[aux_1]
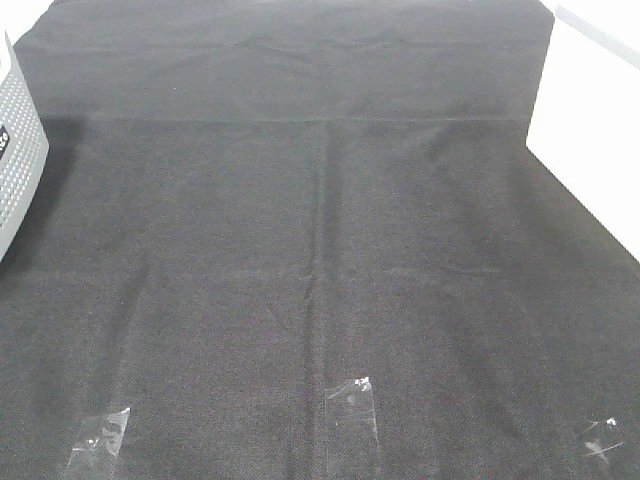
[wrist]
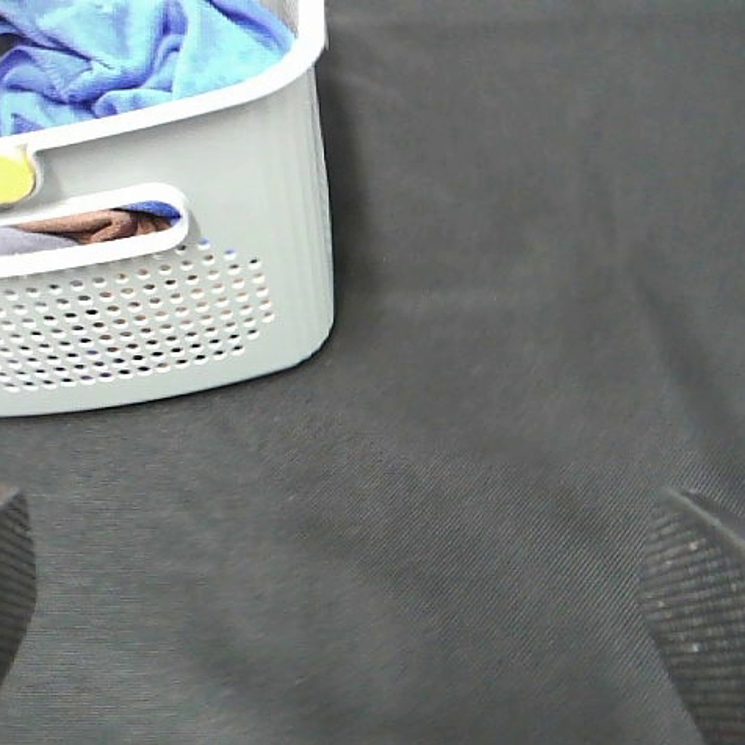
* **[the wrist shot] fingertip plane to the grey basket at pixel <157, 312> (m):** 0.261
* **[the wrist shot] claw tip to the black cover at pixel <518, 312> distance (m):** 0.364
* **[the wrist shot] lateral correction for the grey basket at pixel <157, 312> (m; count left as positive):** 0.088
